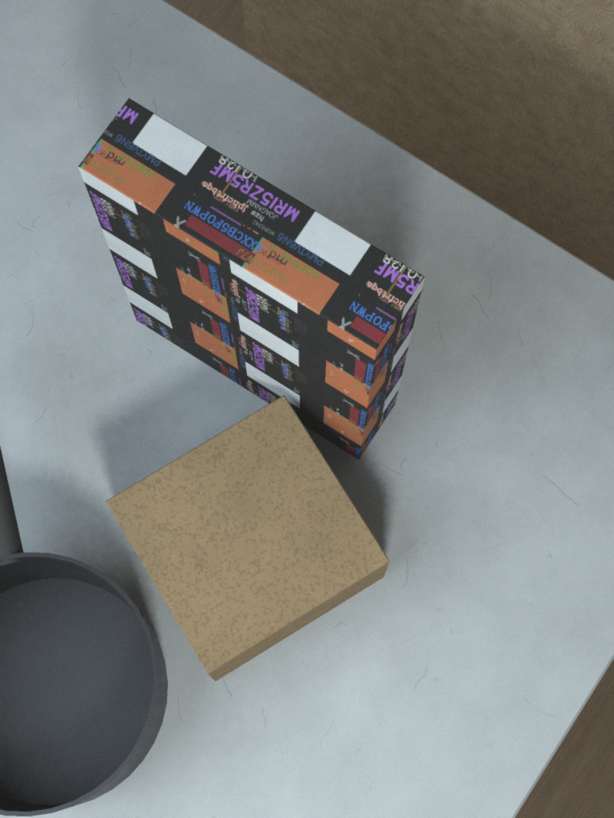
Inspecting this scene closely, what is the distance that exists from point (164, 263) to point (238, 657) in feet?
0.897

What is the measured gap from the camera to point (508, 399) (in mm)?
1085

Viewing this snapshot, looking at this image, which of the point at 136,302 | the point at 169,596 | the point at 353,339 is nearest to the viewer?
the point at 353,339

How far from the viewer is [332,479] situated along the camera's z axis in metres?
0.985

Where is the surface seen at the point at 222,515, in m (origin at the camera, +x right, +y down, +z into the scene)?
(-0.057, 0.072, 0.979)

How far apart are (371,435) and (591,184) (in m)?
0.726

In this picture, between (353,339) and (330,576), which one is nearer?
(353,339)

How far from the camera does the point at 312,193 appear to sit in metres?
1.126

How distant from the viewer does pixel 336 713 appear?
1.029m

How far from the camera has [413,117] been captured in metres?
1.791

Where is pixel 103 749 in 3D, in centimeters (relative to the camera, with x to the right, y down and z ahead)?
(-14.4, 24.1, 101.9)

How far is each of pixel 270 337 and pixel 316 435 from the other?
0.186 m

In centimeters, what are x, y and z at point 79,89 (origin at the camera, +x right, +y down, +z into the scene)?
(-18.1, -25.4, 114.8)

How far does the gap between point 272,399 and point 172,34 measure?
0.320 m

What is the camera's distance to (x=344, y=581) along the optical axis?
96.8 cm

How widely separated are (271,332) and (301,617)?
0.203 m

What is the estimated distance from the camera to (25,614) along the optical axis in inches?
41.03

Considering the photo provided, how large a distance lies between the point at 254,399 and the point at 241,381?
0.070ft

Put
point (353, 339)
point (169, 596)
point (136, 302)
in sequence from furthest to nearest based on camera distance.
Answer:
1. point (136, 302)
2. point (169, 596)
3. point (353, 339)

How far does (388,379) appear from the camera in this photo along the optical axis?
0.939m

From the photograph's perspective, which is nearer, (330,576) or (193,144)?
(193,144)

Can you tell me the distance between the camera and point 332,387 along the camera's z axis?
3.044 ft
